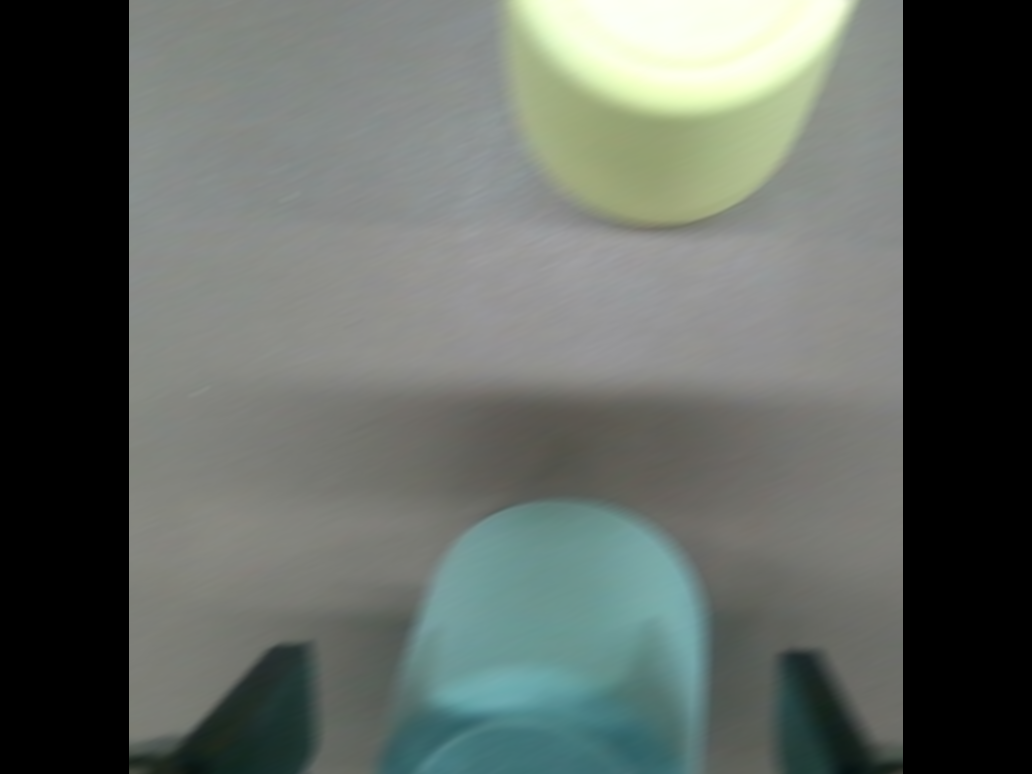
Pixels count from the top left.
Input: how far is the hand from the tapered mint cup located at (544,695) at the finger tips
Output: The gap is 35 mm.
